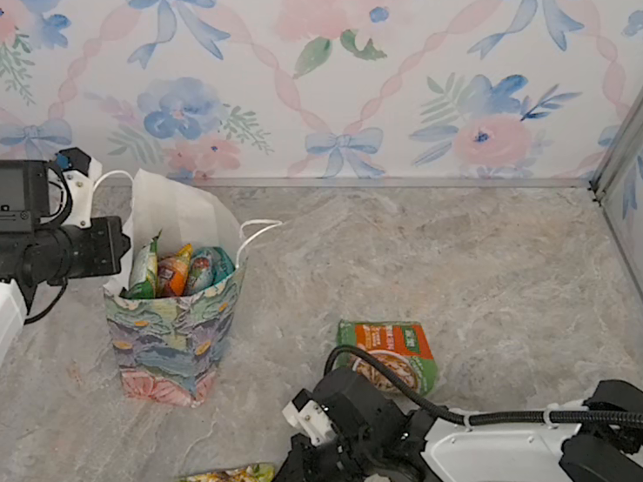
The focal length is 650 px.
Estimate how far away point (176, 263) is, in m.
0.904
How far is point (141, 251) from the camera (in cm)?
88.6
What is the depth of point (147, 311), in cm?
76.8
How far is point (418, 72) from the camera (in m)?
1.089
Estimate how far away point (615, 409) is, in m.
0.507
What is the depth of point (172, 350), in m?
0.835
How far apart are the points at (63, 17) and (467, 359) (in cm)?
81.9
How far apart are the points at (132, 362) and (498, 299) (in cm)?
60.1
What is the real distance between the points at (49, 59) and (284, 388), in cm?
64.9
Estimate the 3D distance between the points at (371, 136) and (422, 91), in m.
0.123
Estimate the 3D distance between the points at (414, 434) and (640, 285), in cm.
70.4
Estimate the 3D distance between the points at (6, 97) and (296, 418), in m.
0.735
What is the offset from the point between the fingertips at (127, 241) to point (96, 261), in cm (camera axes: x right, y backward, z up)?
-1.5, 10.1, -2.4
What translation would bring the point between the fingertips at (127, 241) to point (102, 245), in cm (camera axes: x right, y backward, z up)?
-0.7, 10.7, -0.6
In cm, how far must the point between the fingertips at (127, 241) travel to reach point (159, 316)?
11.6
